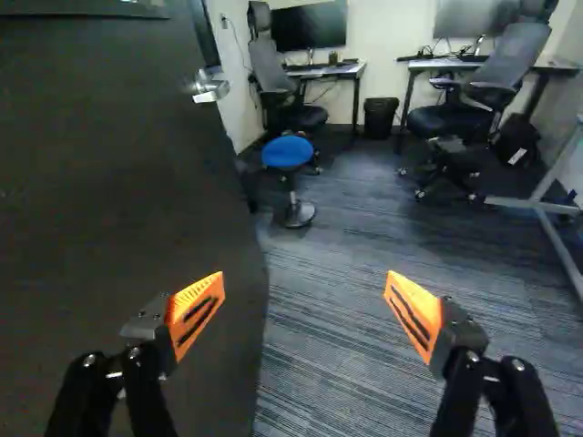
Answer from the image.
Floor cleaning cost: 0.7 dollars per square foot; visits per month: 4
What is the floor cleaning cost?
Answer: The floor cleaning cost is 0.7 dollars per square foot.
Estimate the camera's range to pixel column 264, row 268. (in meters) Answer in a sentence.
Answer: I'd estimate 1.162 meters.
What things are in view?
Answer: Door, stool, office chairs, desks, monitors, bin
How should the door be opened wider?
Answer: Push or pull it gently by the handle
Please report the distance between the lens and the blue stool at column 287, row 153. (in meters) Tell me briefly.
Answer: 1.271 meters.
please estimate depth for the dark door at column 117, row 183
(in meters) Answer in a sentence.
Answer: I'd estimate 0.308 meters.
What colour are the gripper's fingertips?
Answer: Orange
